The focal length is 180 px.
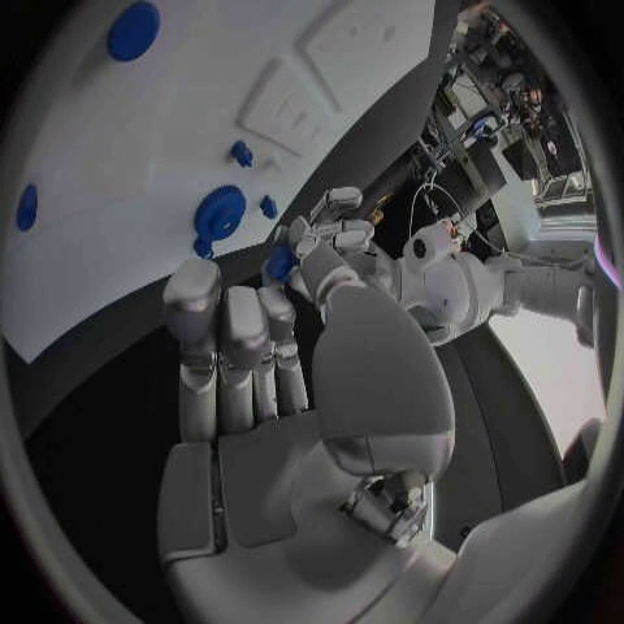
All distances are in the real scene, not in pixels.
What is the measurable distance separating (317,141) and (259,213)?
117 millimetres

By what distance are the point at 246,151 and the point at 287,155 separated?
0.244ft

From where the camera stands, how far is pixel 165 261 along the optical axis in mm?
157

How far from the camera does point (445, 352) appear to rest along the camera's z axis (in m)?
1.837

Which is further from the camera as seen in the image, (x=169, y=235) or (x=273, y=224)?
(x=273, y=224)

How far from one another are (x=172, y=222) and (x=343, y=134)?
0.235m

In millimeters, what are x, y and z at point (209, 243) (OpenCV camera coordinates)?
(-115, -65, 184)

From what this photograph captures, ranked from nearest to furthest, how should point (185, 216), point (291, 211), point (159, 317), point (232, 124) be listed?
1. point (232, 124)
2. point (185, 216)
3. point (159, 317)
4. point (291, 211)

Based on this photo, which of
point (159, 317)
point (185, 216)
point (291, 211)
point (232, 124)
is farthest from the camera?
point (291, 211)

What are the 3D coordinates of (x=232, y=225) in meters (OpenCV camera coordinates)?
(-0.083, -0.077, 0.176)

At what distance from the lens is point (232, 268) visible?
13.33 inches

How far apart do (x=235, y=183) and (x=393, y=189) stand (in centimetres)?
173.1

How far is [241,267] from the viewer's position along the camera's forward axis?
0.372 meters

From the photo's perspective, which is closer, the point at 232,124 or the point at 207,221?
the point at 232,124

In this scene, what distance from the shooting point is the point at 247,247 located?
1.041 ft

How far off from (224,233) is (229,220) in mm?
14

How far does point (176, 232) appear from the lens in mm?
139

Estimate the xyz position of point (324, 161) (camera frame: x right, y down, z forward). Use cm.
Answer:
(2.8, -19.4, 24.4)

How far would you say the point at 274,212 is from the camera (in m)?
0.219

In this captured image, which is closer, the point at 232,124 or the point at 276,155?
the point at 232,124

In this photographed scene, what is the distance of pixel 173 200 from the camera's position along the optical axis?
111 mm

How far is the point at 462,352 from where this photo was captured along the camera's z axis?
1553 mm
